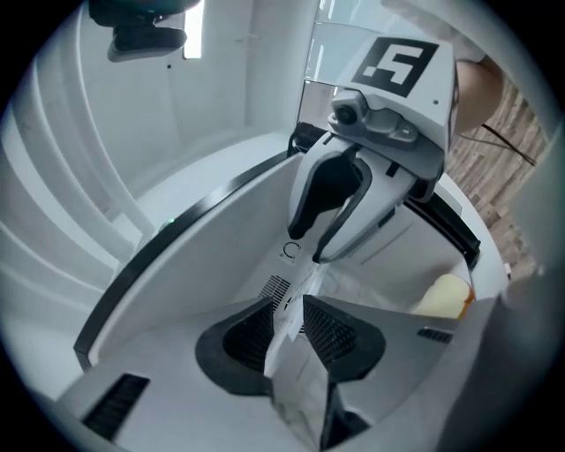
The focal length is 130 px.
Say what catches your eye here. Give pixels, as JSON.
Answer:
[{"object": "thin clear shelf", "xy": [293, 380]}]

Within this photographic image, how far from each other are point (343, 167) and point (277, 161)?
4.33 inches

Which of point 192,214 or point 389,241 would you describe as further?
point 389,241

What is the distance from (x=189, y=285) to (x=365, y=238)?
0.562ft

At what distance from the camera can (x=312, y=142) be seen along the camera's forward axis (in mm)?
217

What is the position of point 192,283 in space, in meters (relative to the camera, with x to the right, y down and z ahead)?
(-0.097, 0.061, 0.124)

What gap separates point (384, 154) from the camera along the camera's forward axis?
75 millimetres

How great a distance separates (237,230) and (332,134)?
0.497 feet

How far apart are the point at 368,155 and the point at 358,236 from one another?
0.063 meters

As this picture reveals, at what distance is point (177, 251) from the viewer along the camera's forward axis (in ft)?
0.309

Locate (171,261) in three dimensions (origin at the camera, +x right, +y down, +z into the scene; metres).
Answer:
(-0.092, 0.028, 0.091)

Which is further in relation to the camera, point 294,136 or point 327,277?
point 327,277

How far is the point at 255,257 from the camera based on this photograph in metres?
0.271

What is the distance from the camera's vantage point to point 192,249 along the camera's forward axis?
108 millimetres

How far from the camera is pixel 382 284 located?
286 mm

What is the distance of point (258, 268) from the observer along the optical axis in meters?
0.303

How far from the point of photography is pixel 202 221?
112 mm

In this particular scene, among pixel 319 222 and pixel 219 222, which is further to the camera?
pixel 319 222
